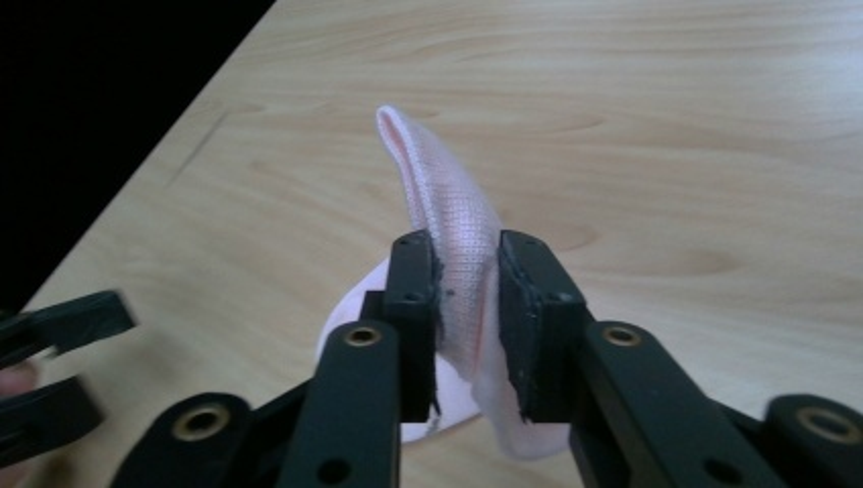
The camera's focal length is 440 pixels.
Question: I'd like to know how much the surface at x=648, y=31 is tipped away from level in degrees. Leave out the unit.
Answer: 0

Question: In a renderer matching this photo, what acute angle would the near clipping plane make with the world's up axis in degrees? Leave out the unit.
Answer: 50

